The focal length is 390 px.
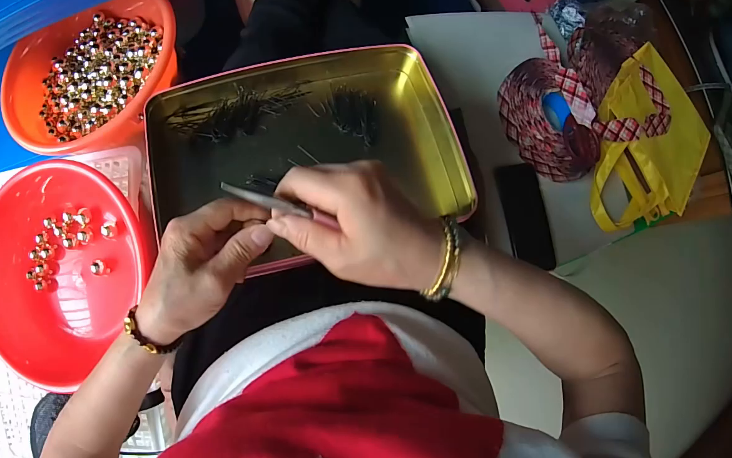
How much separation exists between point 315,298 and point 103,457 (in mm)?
230

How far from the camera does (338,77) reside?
16.68 inches

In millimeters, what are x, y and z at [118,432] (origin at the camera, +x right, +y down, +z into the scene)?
(-189, 168, 230)

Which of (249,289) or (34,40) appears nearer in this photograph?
(249,289)

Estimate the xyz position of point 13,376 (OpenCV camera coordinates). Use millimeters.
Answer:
(-620, 279, 436)

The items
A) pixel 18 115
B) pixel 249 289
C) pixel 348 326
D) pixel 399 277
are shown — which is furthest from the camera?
pixel 18 115

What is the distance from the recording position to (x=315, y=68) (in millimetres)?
422

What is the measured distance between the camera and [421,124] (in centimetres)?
43.6

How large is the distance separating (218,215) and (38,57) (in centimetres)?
66.2

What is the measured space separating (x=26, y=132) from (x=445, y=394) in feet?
2.368

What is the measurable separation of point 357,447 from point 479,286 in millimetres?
121

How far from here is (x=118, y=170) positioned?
0.516 metres

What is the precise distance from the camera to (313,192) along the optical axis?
225 mm

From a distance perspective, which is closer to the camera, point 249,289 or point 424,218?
point 424,218

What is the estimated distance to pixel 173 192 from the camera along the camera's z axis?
0.359 m

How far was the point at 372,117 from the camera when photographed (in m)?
0.409

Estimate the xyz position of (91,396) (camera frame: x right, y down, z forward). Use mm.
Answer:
(-195, 127, 210)

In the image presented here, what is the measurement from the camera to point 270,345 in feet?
0.915

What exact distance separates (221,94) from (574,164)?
0.525 m

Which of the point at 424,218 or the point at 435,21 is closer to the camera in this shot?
the point at 424,218

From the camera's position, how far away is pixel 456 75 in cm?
58.7

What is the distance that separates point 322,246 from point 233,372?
134 mm

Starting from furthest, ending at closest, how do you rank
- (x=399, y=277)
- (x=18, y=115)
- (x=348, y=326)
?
(x=18, y=115) → (x=348, y=326) → (x=399, y=277)
